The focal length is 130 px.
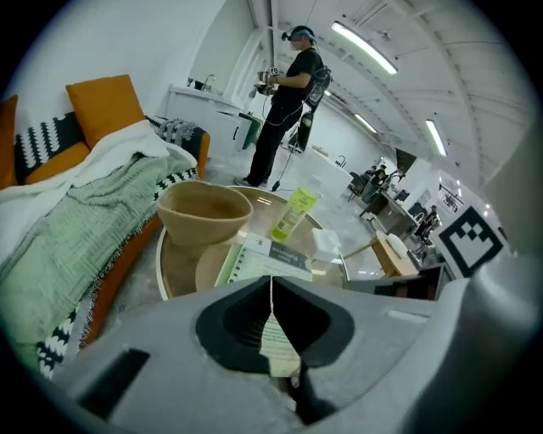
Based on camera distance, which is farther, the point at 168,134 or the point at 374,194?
the point at 374,194

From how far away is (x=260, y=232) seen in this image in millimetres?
414

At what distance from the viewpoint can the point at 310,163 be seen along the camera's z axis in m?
3.129

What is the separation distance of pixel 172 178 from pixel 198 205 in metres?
0.337

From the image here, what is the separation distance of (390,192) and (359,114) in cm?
345.8

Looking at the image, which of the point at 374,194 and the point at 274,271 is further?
the point at 374,194

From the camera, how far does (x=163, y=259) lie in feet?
0.697

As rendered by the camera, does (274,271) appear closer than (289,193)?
Yes

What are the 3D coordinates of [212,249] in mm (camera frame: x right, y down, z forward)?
(-139, 87, 280)

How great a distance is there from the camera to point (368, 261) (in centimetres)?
144.8

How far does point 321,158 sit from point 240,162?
1.928m

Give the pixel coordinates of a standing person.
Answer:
(288, 93)

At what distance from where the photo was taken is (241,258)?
0.229m

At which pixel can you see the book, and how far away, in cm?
(270, 257), 25.8 cm

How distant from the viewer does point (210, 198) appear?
33.3cm

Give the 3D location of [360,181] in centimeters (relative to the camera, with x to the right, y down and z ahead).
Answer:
(215.7, -75.8, 271.9)

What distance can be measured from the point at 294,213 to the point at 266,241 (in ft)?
0.339

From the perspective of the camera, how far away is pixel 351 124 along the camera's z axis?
140.41 inches

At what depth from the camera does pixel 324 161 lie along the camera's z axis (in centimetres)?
258.9
